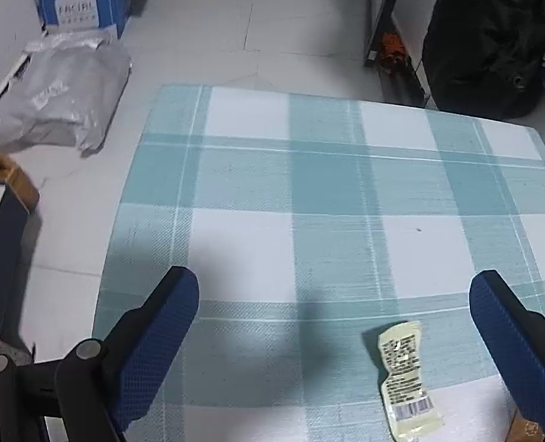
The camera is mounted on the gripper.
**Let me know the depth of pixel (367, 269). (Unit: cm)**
approximately 25.5cm

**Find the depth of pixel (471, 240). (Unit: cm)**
approximately 27.2cm

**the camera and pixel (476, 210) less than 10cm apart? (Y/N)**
N

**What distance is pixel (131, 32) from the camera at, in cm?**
approximately 109.0cm

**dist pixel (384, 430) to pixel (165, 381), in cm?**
approximately 13.8cm

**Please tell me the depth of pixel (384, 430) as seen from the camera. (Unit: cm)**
approximately 19.7cm

